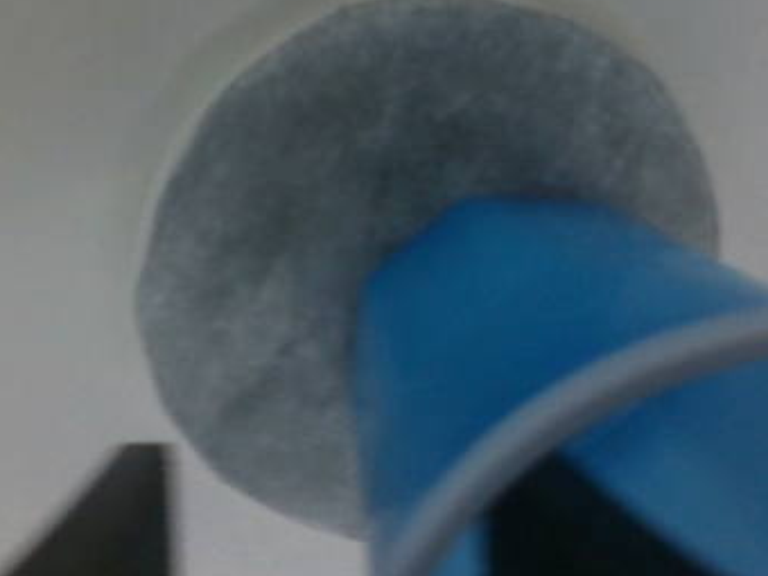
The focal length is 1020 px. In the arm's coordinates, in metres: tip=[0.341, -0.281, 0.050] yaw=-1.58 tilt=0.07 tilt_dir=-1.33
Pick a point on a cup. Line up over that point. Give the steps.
Cup: pixel (624, 398)
Going straight down, the gripper lands at: (300, 368)
Gap right in the image ~ 0.050 m
Gap up in the image ~ -0.009 m
Image right, in the arm's axes = (cos(yaw), sin(yaw)) = (cos(-1.58), sin(-1.58)) = (-0.009, -1.000)
Image up, in the arm's axes = (-sin(yaw), cos(yaw)) = (1.000, -0.009)
Move = gap right * image right + gap up * image up = 0.050 * (-0.009, -1.000) + (-0.009) * (1.000, -0.009) = (-0.009, -0.050) m
Goal = tip + move = (0.341, -0.281) + (-0.009, -0.050) = (0.332, -0.331) m
Length of the move = sqrt((-0.009)**2 + (-0.050)**2) = 0.051 m
Lined up to begin with (within 0.02 m)? 0.051 >= 0.02, so no
